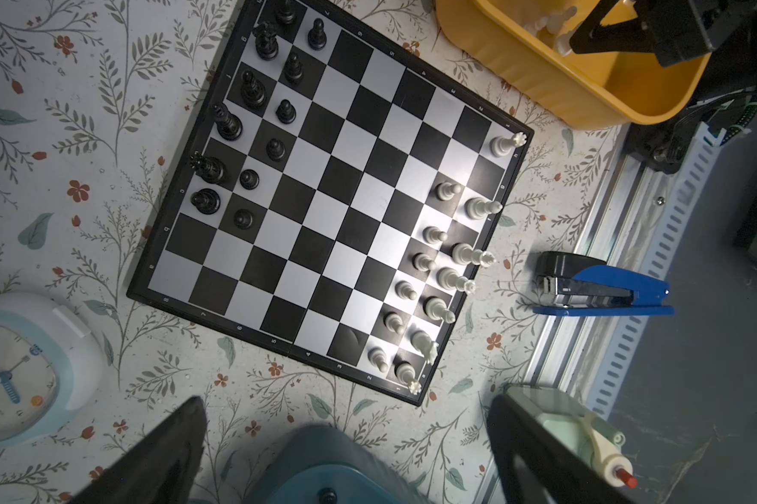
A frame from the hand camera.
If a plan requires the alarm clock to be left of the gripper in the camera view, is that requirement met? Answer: yes
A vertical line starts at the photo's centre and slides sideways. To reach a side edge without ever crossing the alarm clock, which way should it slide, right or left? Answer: right
